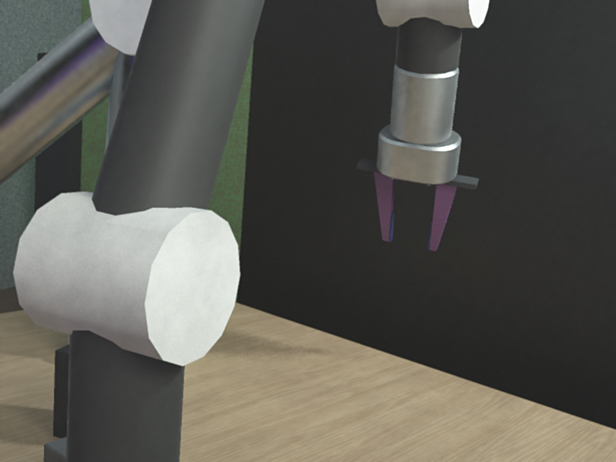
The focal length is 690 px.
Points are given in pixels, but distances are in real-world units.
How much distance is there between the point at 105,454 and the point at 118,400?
2.7 centimetres

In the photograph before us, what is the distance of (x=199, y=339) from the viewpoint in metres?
0.326

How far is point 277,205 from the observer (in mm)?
1064

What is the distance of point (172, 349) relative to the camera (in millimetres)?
308

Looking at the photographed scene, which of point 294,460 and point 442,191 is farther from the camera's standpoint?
point 442,191

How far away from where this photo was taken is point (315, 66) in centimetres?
99.7

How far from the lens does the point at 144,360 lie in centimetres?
31.7

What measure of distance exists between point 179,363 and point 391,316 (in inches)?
25.41

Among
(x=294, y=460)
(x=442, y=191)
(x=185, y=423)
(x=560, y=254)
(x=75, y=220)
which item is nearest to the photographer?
(x=75, y=220)

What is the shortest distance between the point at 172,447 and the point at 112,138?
0.153m

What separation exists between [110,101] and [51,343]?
26.9 cm

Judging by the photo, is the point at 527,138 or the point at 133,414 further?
the point at 527,138

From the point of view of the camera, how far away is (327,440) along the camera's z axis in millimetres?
563

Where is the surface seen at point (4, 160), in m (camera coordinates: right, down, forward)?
(-0.308, -0.071, 0.702)

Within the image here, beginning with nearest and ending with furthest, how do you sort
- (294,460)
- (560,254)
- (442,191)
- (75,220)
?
1. (75,220)
2. (294,460)
3. (442,191)
4. (560,254)

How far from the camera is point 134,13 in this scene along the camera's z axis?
2.056ft

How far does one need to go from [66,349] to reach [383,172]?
32.2cm

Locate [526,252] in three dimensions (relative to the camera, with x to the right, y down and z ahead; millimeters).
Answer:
(252, 24, 801)

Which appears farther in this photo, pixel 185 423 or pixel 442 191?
pixel 442 191

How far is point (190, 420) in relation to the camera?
58.0 cm

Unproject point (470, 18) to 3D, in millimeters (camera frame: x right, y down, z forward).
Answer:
(131, -170, 556)

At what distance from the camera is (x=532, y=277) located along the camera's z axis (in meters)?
0.798

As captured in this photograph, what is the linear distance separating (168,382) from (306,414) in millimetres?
303
